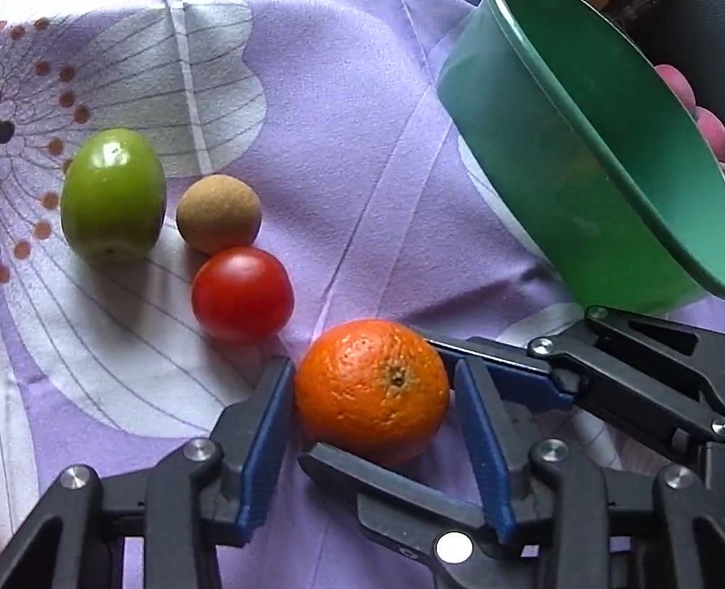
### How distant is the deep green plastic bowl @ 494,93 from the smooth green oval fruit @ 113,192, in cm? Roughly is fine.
13 centimeters

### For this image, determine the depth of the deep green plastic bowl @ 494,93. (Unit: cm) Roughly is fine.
14 centimeters

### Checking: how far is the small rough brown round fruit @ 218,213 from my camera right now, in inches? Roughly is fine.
5 inches

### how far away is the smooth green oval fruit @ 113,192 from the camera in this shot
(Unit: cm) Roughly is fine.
10 centimeters

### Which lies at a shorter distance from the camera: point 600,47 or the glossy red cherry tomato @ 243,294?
the glossy red cherry tomato @ 243,294

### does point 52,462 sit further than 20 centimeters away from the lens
no

